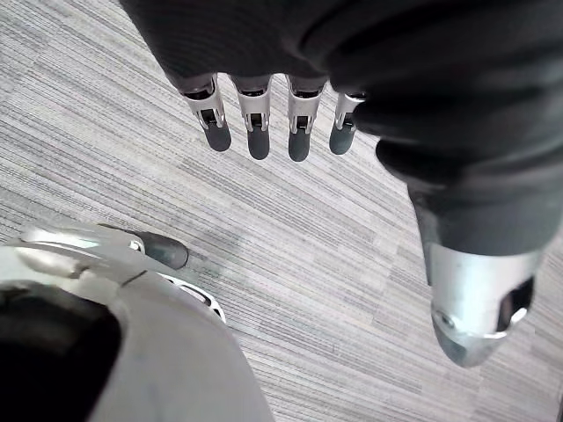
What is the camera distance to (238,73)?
0.088 m

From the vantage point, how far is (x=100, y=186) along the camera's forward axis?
50.3cm

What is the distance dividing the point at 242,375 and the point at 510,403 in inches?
43.93

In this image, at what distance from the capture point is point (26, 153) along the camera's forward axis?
18.51 inches

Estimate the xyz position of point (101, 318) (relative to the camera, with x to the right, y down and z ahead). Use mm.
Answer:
(-91, 48, 129)

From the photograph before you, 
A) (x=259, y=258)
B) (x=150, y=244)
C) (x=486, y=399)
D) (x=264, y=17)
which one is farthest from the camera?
(x=486, y=399)

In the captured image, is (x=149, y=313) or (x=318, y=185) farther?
(x=318, y=185)

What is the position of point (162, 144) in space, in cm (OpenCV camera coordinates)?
(-25.5, -14.9, 53.7)

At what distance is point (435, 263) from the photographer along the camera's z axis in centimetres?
7.9

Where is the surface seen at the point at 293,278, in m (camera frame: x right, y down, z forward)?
(0.009, 0.139, 0.623)

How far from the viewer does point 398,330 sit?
0.711 meters

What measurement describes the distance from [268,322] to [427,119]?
606mm

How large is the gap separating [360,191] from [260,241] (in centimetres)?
29.0

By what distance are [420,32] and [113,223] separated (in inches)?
22.91

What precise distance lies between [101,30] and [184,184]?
326 millimetres

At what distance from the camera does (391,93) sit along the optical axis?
61 millimetres

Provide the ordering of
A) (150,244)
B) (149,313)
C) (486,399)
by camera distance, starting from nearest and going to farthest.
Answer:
(149,313) → (150,244) → (486,399)

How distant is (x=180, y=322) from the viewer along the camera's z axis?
141mm

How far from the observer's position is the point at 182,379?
0.111m

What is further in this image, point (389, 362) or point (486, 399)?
point (486, 399)

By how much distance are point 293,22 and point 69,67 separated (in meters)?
0.640

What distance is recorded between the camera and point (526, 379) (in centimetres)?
86.1

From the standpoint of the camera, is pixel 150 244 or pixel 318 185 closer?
pixel 150 244
